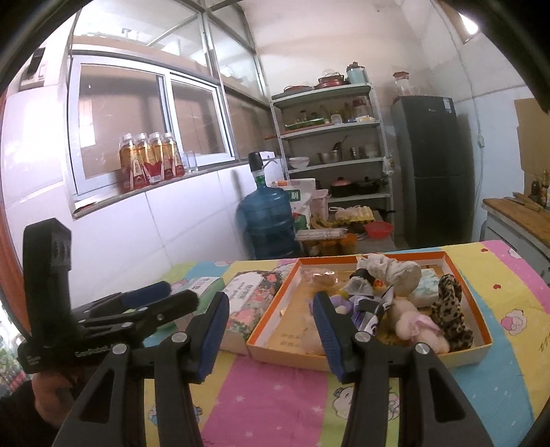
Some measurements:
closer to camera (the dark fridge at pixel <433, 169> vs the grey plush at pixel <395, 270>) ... The grey plush
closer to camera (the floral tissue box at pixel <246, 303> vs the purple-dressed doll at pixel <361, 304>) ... The purple-dressed doll
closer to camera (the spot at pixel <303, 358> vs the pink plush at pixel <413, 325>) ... The pink plush at pixel <413, 325>
